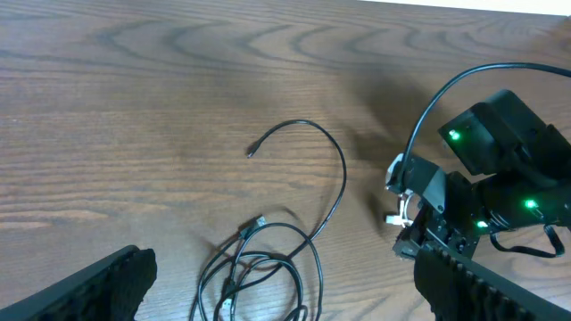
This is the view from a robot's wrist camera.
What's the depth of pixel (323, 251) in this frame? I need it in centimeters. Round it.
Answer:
Somewhere near 43 cm.
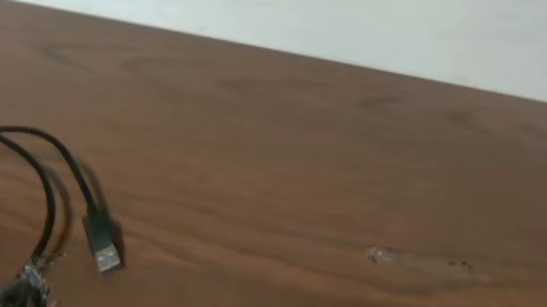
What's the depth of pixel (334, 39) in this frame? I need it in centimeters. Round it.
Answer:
Somewhere near 61 cm.
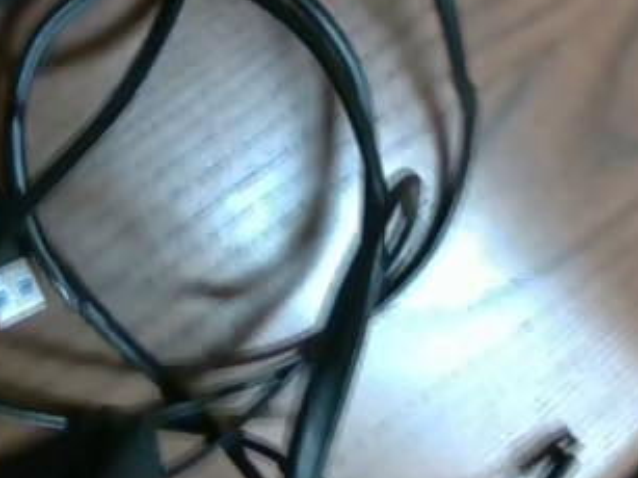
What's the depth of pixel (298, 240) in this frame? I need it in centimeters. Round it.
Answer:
Somewhere near 20 cm.
